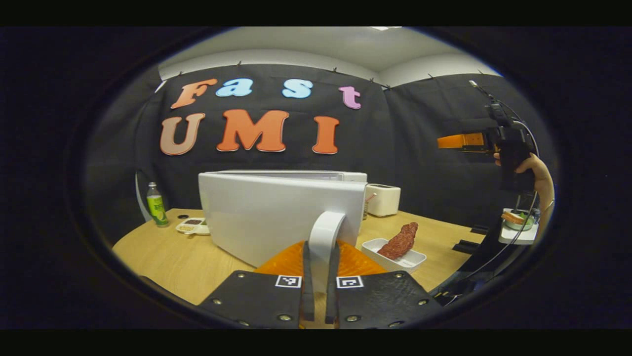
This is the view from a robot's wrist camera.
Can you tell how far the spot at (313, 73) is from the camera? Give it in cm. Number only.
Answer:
98.8
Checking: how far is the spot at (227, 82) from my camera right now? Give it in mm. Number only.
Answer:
776
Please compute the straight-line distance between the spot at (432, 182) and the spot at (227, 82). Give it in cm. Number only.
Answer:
165.8
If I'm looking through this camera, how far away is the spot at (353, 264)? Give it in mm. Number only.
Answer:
99
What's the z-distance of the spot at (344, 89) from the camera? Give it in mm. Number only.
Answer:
1058
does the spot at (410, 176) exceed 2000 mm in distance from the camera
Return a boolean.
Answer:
False
